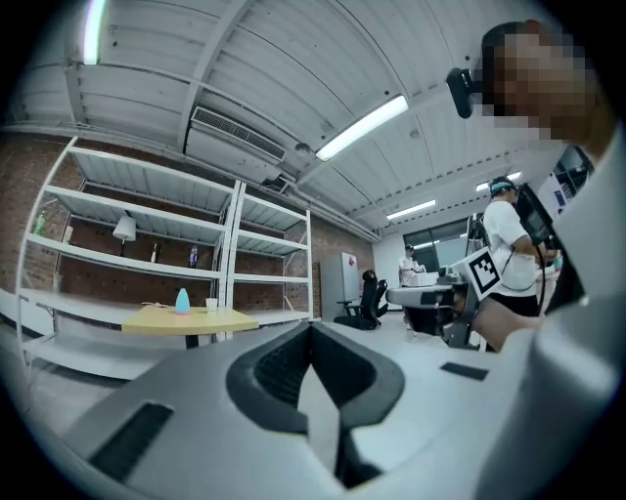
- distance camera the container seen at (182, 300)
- 626 mm.
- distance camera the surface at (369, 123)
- 1220 mm.
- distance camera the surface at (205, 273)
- 1021 mm.
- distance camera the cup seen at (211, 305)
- 780 mm.
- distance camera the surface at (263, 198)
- 2352 mm.
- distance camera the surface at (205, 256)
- 1557 mm.
